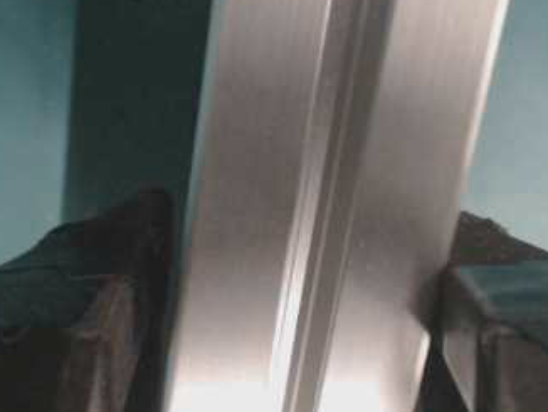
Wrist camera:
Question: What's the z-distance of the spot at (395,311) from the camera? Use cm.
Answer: 11.9

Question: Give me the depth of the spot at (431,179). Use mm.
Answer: 114

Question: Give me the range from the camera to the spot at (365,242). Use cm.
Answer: 11.5

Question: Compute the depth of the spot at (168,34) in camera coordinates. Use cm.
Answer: 17.1

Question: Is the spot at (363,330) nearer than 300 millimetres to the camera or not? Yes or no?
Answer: Yes

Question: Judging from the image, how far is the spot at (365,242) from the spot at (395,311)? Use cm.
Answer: 0.9

